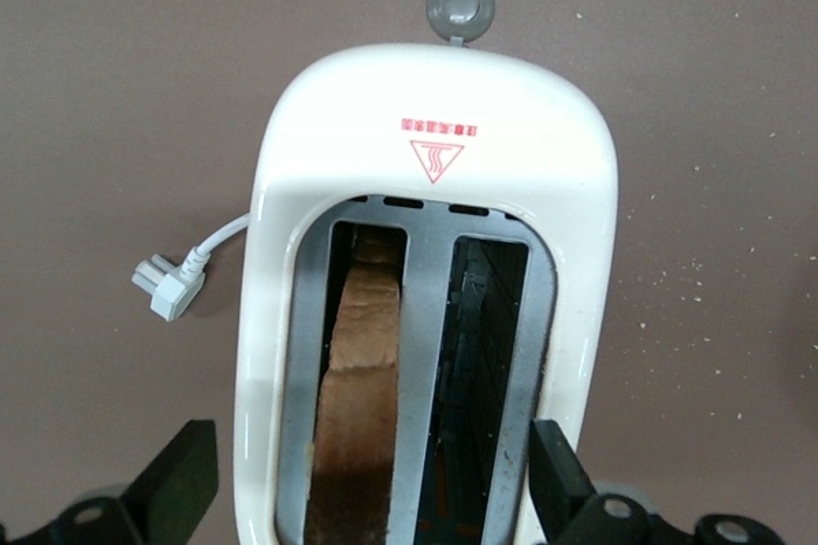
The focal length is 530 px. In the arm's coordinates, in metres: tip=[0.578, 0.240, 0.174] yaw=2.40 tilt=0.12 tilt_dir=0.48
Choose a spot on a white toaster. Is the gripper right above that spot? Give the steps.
White toaster: pixel (431, 184)
Going straight down, the gripper lands at: (374, 430)
Gap right in the image: about 0.018 m
Gap up in the image: about 0.074 m
Image right, in the arm's axes = (cos(yaw), sin(yaw)) = (cos(2.40), sin(2.40)) = (-0.737, 0.675)
Image up, in the arm's axes = (-sin(yaw), cos(yaw)) = (-0.675, -0.737)
Move = gap right * image right + gap up * image up = 0.018 * (-0.737, 0.675) + 0.074 * (-0.675, -0.737) = (-0.063, -0.042) m
New position = tip + move = (0.578, 0.240) + (-0.063, -0.042) = (0.515, 0.198) m
Length of the move = sqrt((-0.063)^2 + (-0.042)^2) = 0.076 m
Lined up (within 0.02 m)? 0.076 >= 0.02, so no
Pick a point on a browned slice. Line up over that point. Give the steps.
Browned slice: pixel (356, 404)
Going straight down, the gripper lands at: (374, 430)
Gap right in the image: about 0.000 m
Gap up in the image: about 0.025 m
Image right, in the arm's axes = (cos(yaw), sin(yaw)) = (cos(2.40), sin(2.40)) = (-0.737, 0.675)
Image up, in the arm's axes = (-sin(yaw), cos(yaw)) = (-0.675, -0.737)
Move = gap right * image right + gap up * image up = 0.000 * (-0.737, 0.675) + 0.025 * (-0.675, -0.737) = (-0.017, -0.018) m
New position = tip + move = (0.578, 0.240) + (-0.017, -0.018) = (0.561, 0.222) m
Length of the move = sqrt((-0.017)^2 + (-0.018)^2) = 0.025 m
Lined up to begin with (within 0.02 m)? 0.025 >= 0.02, so no
